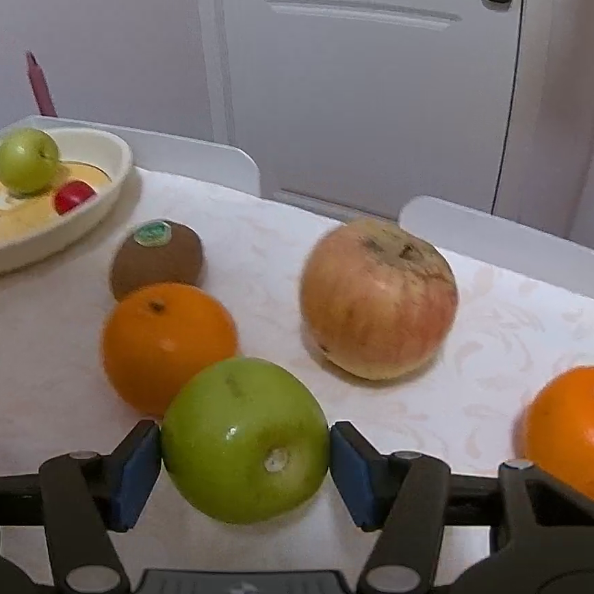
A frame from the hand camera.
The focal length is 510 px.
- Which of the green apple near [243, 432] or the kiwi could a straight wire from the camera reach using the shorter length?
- The green apple.
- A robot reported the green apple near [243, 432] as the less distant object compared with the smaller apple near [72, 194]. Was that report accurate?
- Yes.
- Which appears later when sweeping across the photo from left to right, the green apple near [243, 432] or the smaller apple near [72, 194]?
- The green apple.
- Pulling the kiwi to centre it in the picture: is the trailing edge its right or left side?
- Left.
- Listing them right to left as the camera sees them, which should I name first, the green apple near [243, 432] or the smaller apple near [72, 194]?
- The green apple.
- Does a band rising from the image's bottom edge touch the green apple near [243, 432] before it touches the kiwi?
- Yes.
